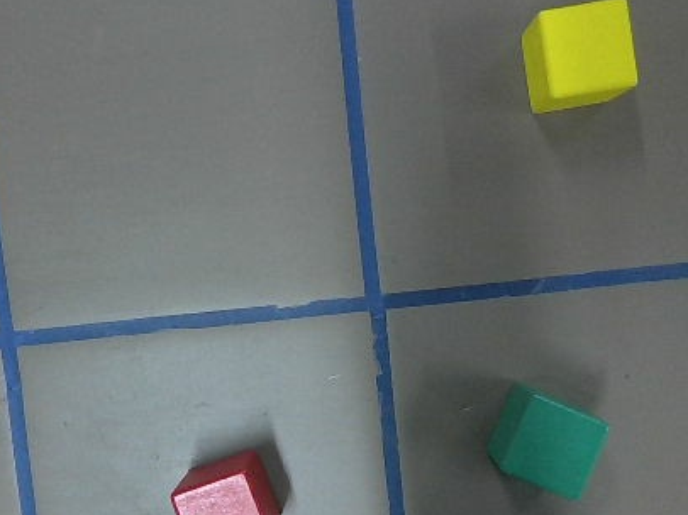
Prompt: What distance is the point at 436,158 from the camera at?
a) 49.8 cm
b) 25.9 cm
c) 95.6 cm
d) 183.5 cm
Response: a

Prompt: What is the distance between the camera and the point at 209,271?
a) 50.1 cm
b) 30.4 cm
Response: a

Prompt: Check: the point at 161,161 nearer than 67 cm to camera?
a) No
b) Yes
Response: b

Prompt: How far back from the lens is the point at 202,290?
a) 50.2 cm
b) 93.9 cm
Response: a

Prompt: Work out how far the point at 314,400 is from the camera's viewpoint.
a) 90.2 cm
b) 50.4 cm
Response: b

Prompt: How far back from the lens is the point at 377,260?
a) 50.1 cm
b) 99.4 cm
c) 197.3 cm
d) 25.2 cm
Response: a

